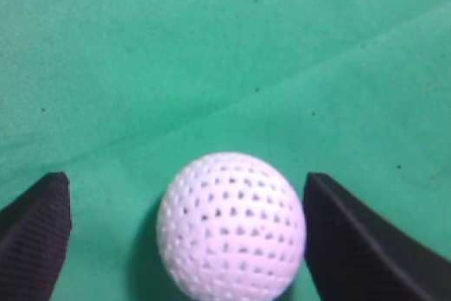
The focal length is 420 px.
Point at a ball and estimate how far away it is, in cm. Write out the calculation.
Pixel: (231, 231)
Edges: (156, 231), (306, 231)
Span in the image = 306 - 156 = 150 px
Actual span ≈ 3.8 cm
Depth = focal length · actual span / span in the image = 420 · 3.8 / 150 = 10.6 cm
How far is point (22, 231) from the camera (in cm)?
8.9
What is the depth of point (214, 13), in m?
0.138
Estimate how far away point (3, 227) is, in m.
0.088
